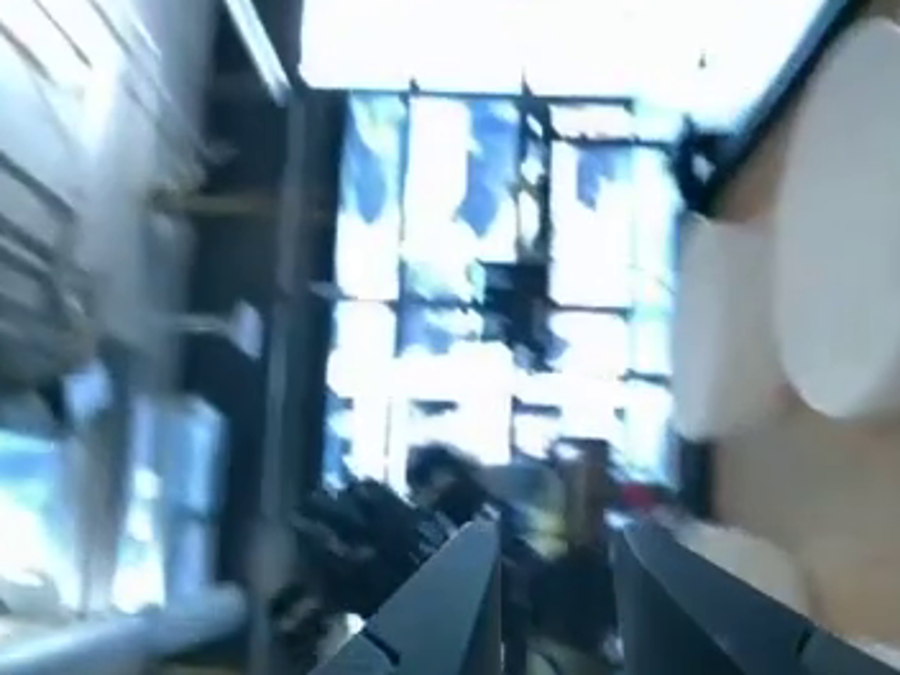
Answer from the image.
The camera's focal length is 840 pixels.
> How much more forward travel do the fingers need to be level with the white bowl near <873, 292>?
To be level with the white bowl near <873, 292>, the gripper must still advance 299 millimeters.
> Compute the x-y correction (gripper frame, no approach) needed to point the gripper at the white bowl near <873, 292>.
In the tool frame, pointing the fingers straight at the white bowl near <873, 292> calls for a shift of 169 millimeters to the right and 28 millimeters down.
